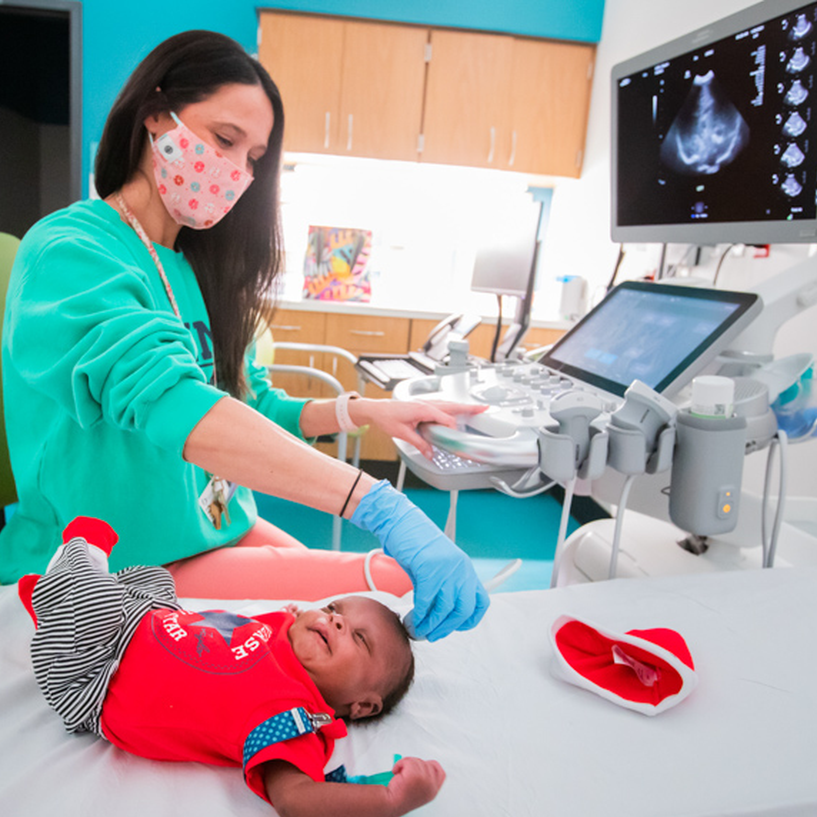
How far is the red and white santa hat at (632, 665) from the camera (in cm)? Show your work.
Endpoints: (552, 658), (696, 677)
True size ~ 18.4 cm
Size in the image = sqrt((696 - 552)**2 + (677 - 658)**2) = 145 px
Focal length ~ 700 px
Distance = focal length * true size / size in the image = 700 * 18.4 / 145 = 88.8 cm
